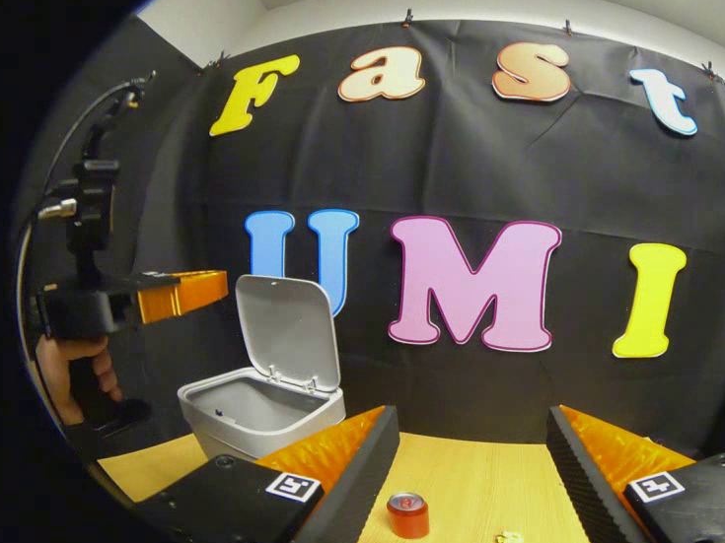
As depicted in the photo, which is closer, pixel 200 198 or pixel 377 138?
pixel 377 138

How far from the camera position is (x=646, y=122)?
457 mm

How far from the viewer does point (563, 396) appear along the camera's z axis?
56.7 cm

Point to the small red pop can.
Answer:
(408, 514)

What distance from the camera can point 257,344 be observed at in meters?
0.500

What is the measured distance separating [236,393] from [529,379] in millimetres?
609

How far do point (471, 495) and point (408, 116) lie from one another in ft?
3.126

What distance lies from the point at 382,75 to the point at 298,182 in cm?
40.1

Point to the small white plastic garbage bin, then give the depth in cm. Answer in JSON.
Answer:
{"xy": [244, 419], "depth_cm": 48.5}

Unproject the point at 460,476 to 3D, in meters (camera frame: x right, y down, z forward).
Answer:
(0.166, 0.501, 0.519)

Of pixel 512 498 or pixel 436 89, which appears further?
pixel 436 89

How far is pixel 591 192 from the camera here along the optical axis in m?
0.528

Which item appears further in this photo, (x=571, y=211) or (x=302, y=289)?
(x=571, y=211)

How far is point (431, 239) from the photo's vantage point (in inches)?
25.21

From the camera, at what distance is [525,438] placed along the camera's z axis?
0.609 m

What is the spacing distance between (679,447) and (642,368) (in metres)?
0.427

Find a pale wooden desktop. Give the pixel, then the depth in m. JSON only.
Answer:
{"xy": [461, 502], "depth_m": 0.427}

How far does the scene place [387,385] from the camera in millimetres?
717

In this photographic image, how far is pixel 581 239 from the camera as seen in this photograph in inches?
21.28

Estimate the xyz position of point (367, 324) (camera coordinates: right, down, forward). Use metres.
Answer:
(0.008, 0.136, 0.710)

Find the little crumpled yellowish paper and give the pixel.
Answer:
[508, 538]
